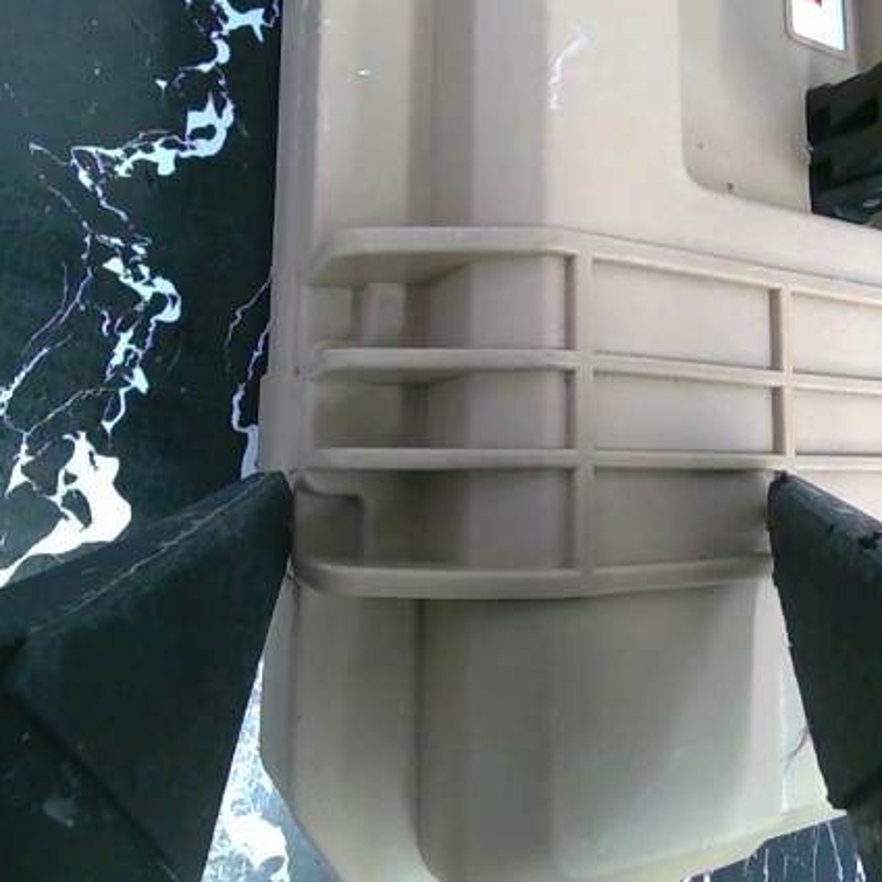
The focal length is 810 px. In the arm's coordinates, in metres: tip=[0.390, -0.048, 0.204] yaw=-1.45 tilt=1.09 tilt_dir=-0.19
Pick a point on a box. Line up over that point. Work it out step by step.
Box: pixel (658, 383)
Going straight down, the gripper lands at: (523, 495)
Gap right in the picture: about 0.016 m
Gap up in the picture: about 0.019 m
Picture right, in the arm's axes = (cos(yaw), sin(yaw)) = (cos(-1.45), sin(-1.45)) = (0.121, -0.993)
Picture up, in the arm's axes = (-sin(yaw), cos(yaw)) = (0.993, 0.121)
Move = gap right * picture right + gap up * picture up = 0.016 * (0.121, -0.993) + 0.019 * (0.993, 0.121) = (0.021, -0.014) m
New position = tip + move = (0.390, -0.048) + (0.021, -0.014) = (0.411, -0.062) m
Distance to move = sqrt(0.021^2 + (-0.014)^2) = 0.025 m
Lined up before moving (within 0.02 m)? 0.025 >= 0.02, so no
